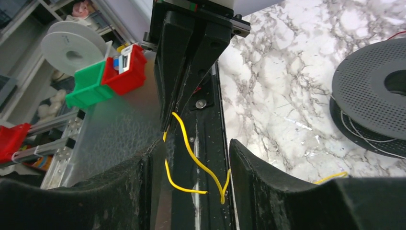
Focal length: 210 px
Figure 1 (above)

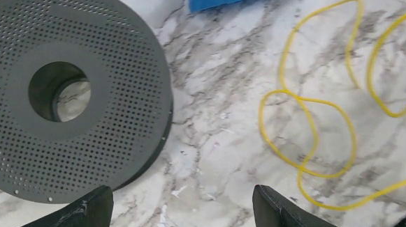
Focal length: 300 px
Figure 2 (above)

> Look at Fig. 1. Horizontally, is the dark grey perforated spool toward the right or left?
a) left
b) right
b
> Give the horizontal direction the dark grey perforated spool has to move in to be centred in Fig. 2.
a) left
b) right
b
